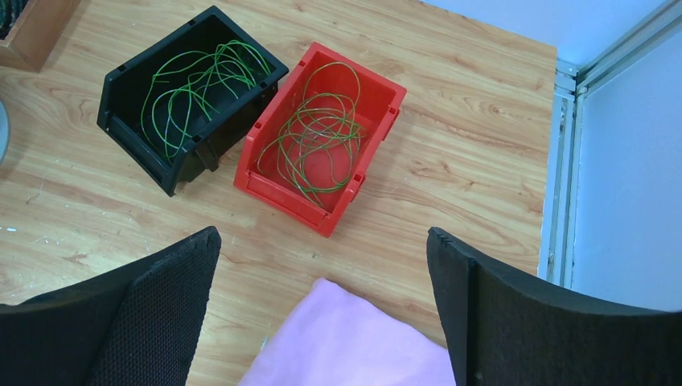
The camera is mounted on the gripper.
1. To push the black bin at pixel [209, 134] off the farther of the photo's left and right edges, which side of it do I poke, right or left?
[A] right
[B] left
[B]
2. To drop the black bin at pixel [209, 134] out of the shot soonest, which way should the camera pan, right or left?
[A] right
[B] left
[A]
